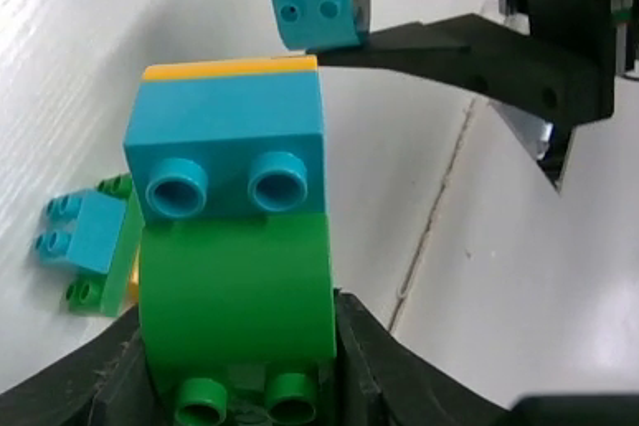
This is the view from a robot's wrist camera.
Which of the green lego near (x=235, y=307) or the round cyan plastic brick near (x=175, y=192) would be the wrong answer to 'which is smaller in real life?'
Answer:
The green lego
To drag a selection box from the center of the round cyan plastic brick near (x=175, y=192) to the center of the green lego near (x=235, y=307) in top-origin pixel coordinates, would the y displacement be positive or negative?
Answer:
Positive
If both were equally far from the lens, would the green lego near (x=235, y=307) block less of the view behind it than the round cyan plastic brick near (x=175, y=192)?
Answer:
No
